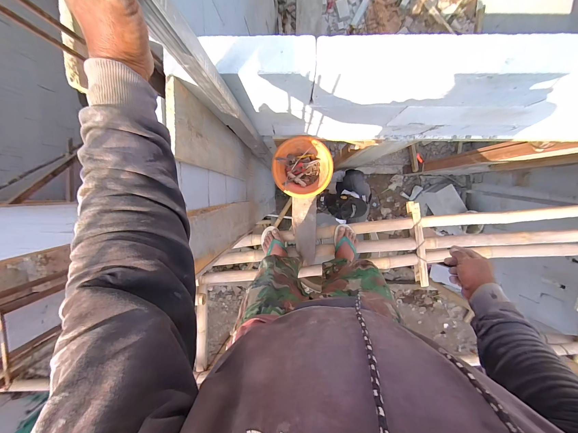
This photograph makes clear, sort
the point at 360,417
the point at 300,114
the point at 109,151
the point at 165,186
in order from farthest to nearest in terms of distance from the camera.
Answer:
the point at 300,114 → the point at 165,186 → the point at 109,151 → the point at 360,417

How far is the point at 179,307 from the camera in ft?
0.832

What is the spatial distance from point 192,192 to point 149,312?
0.534 meters

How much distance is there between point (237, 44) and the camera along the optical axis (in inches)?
20.84

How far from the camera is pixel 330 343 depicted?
0.940 feet

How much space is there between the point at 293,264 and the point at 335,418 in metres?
0.880

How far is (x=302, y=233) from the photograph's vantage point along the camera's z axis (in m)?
1.292

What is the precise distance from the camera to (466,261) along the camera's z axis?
0.570m

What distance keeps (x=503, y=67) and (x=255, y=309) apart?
73.5 cm

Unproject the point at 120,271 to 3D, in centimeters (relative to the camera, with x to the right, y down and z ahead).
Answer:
(-15.9, 5.2, 23.6)

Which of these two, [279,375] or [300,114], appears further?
[300,114]

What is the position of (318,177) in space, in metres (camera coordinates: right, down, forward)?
(0.144, -0.191, 1.237)

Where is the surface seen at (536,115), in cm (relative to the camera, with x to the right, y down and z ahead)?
(78.9, -32.0, 79.8)

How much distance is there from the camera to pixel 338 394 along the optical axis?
0.207 metres

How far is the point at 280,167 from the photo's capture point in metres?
1.139

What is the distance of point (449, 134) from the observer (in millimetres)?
1041

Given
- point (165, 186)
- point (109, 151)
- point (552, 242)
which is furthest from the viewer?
point (552, 242)

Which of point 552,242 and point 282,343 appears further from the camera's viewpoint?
point 552,242

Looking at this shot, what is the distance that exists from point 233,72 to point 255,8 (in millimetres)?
1919

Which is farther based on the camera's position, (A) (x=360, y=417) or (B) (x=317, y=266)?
(B) (x=317, y=266)

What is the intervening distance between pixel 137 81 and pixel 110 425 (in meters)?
0.303

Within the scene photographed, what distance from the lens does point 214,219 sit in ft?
2.708

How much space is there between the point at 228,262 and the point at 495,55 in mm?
1215
